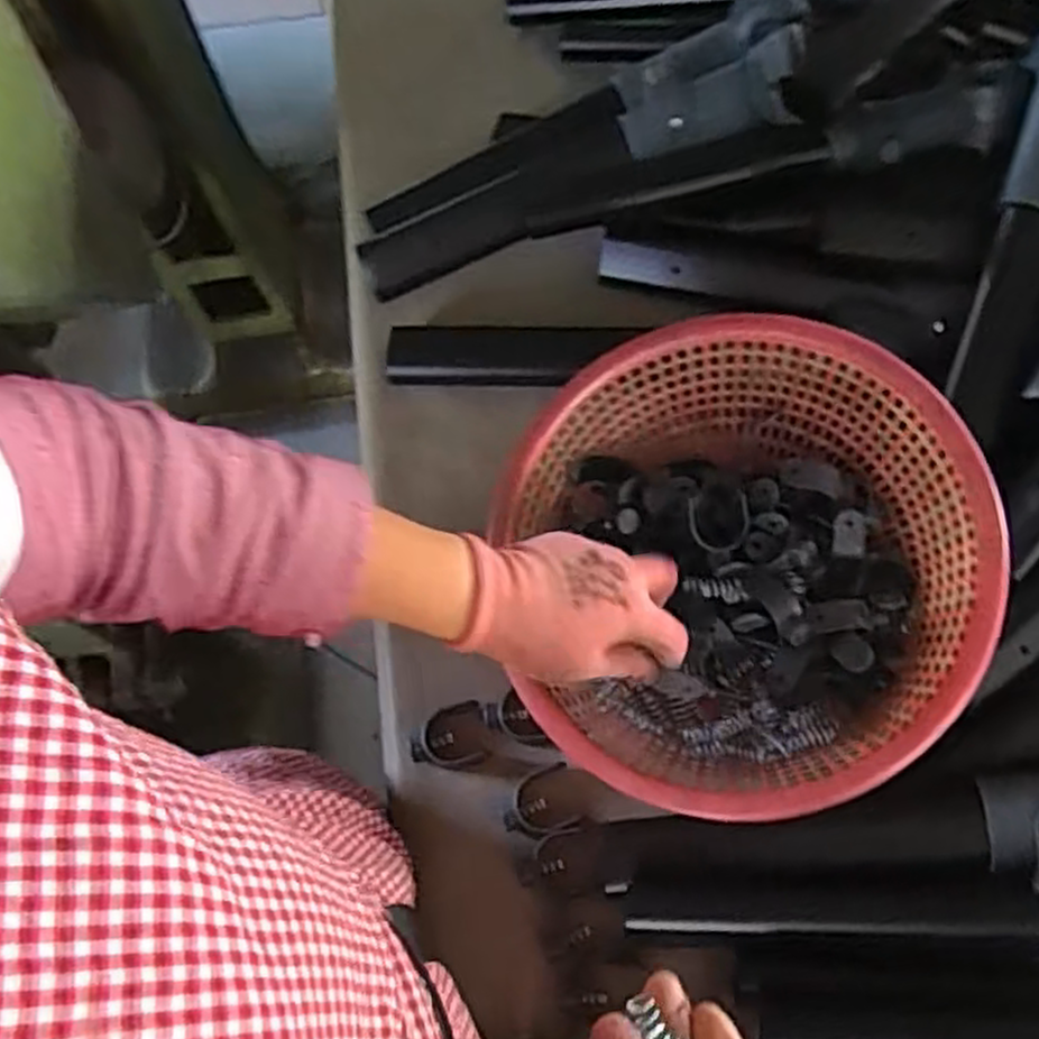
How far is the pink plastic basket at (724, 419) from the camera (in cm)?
54.6
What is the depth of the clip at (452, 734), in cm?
58.9
